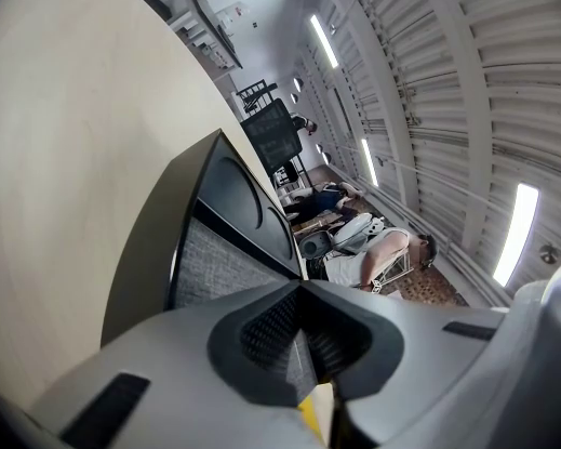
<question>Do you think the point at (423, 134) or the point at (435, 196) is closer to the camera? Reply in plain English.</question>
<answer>The point at (423, 134) and the point at (435, 196) differ in depth, and the closer of them is the point at (423, 134).</answer>
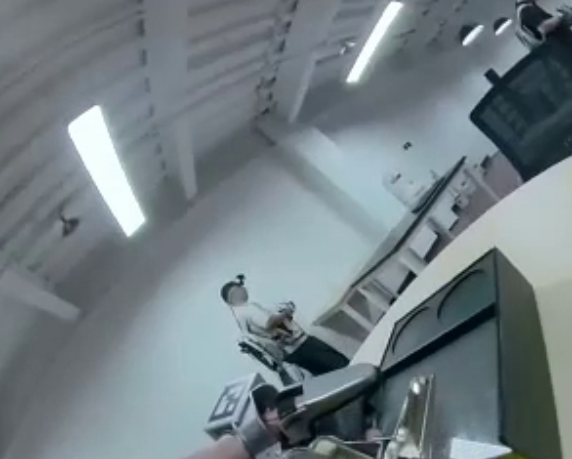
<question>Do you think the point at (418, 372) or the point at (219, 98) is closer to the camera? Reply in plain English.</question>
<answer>The point at (418, 372) and the point at (219, 98) differ in depth, and the closer of them is the point at (418, 372).</answer>
